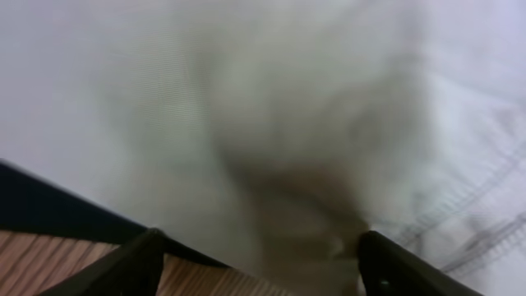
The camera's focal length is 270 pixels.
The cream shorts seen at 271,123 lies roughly 44 millimeters from the fingertips.
